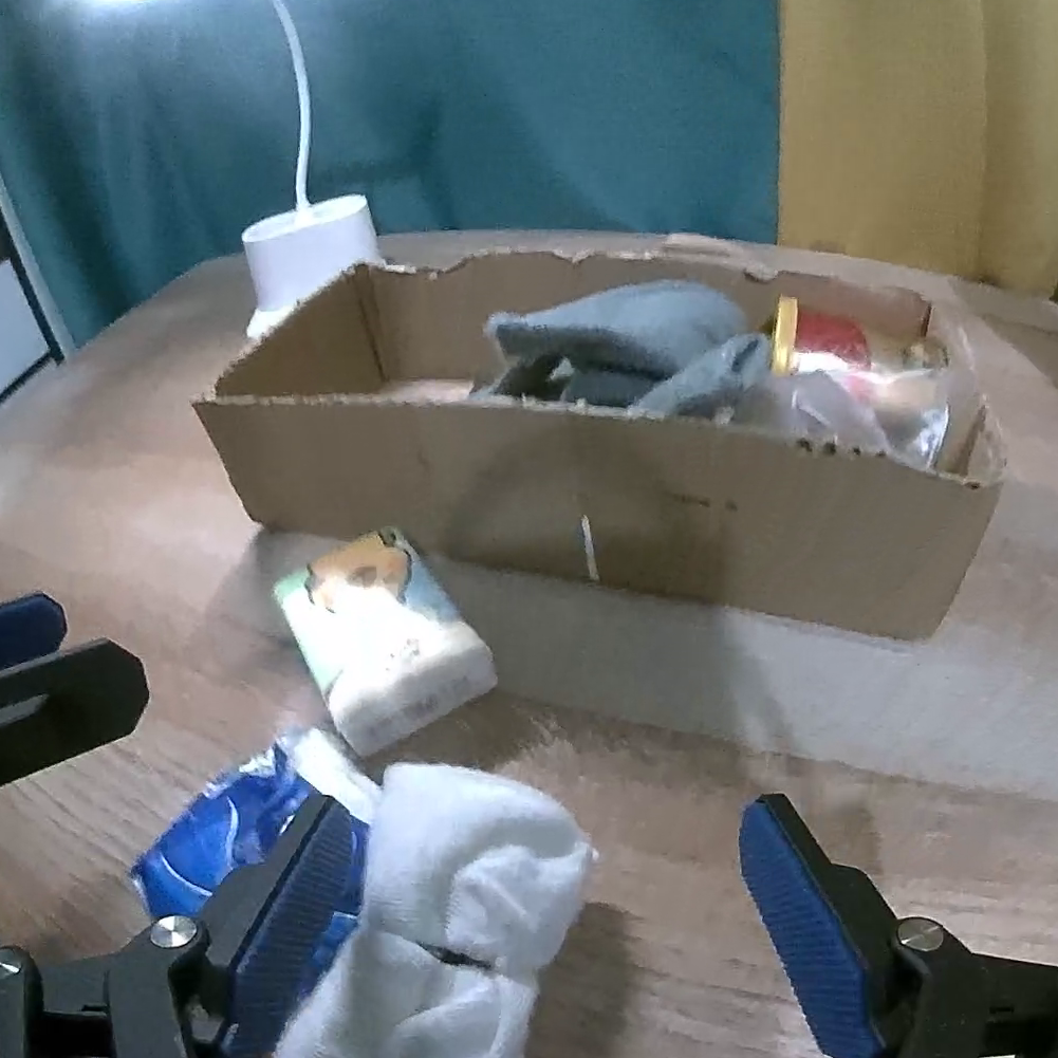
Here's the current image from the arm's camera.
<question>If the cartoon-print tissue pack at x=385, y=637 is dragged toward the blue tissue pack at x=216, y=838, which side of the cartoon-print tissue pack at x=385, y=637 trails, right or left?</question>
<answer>right</answer>
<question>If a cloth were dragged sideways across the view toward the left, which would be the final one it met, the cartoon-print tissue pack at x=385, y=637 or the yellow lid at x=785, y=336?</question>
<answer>the cartoon-print tissue pack</answer>
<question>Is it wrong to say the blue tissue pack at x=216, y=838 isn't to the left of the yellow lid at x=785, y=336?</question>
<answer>yes</answer>
